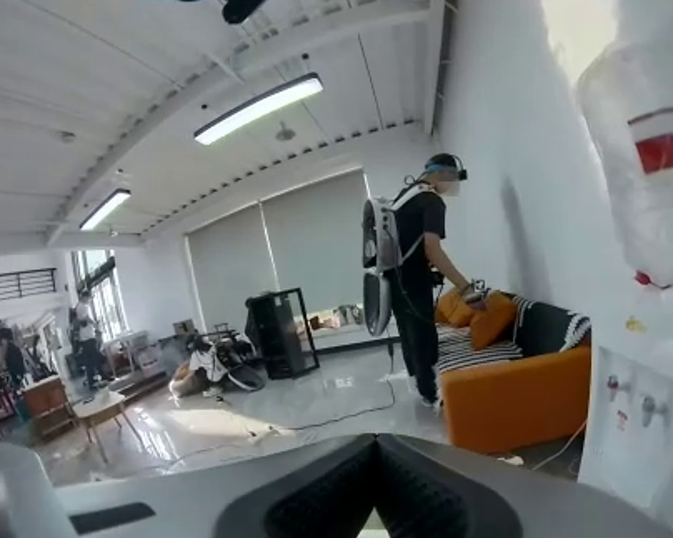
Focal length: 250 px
How much farther than point 325,377 is point 348,227 from the camera?

Depth difference is 0.93 metres.

How much farther than point 310,402 is point 192,257 from the camera?

Depth difference is 2.28 metres.

How much farther than point 430,387 is point 262,97 from the camera?

Depth difference is 0.39 metres.

So how far away from us is point 465,290 in this picture?

It's about 1.29 metres away.

How far is it from point 310,402 over to point 348,227?

2.34 metres or so.

